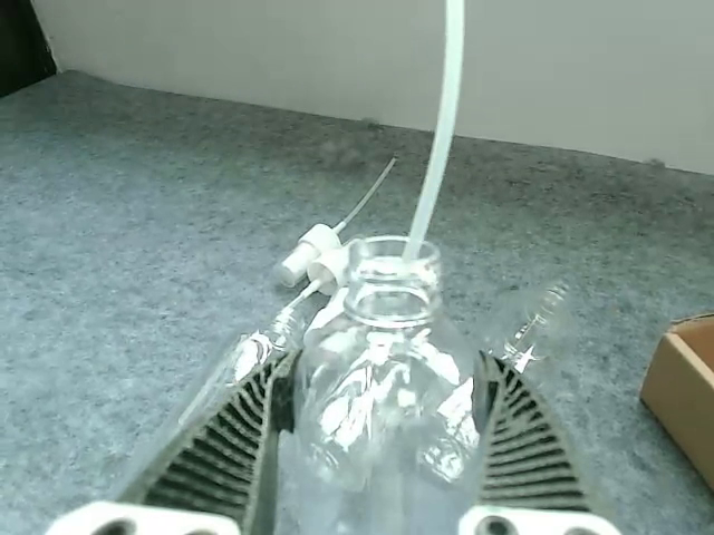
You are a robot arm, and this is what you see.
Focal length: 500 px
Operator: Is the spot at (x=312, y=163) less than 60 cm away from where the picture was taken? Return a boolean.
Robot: true
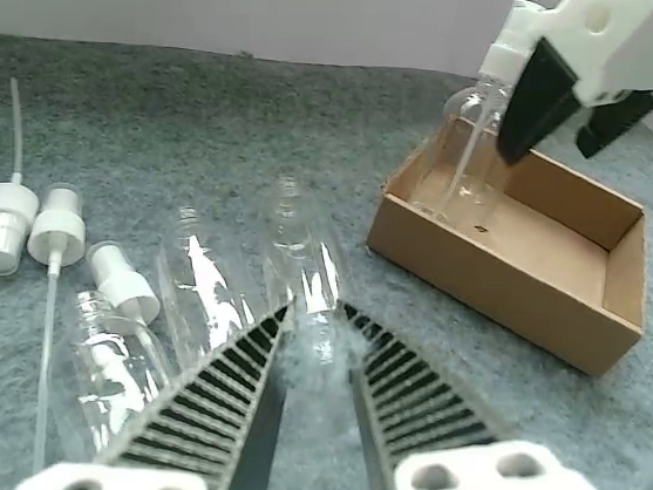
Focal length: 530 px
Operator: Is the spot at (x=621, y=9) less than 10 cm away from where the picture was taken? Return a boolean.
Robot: false
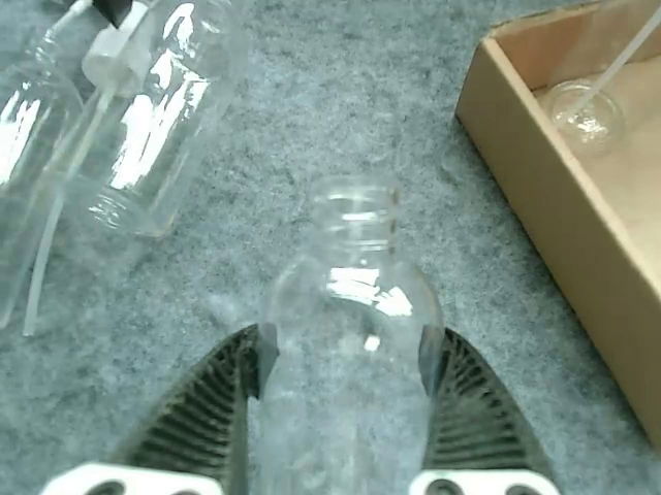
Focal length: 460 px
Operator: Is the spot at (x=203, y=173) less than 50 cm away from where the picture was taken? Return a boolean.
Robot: true
